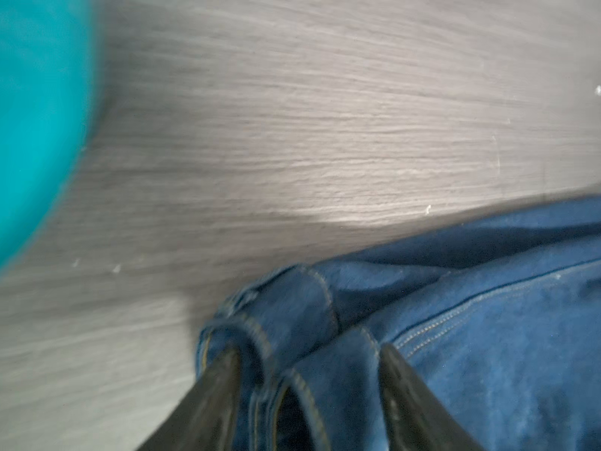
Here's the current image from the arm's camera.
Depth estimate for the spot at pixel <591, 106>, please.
About 25.1 centimetres.
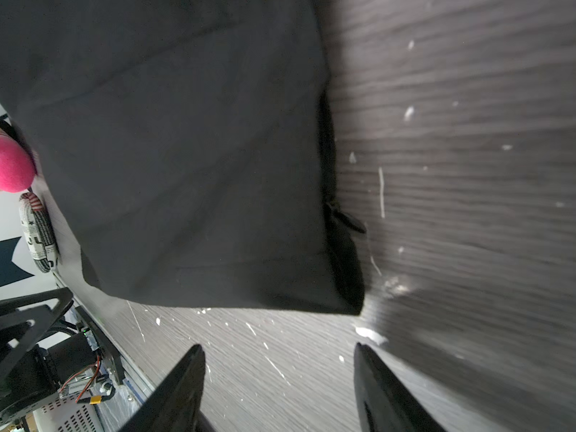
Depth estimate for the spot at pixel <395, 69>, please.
About 7.3 centimetres.
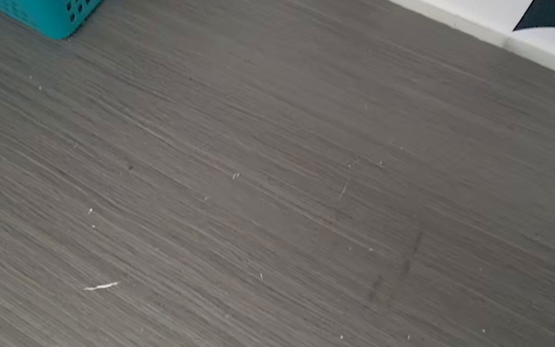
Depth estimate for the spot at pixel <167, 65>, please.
About 39.4 centimetres.
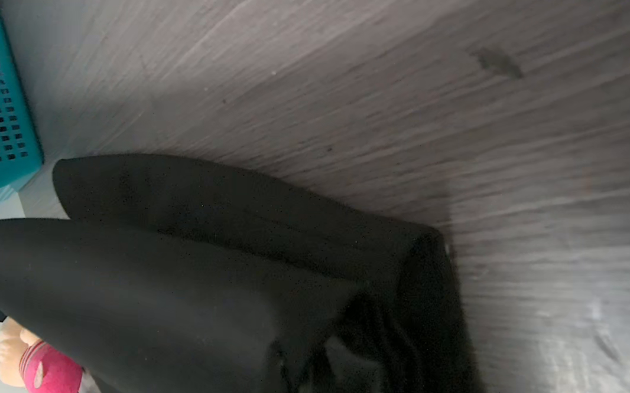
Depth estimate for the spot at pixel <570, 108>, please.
About 9.4 centimetres.
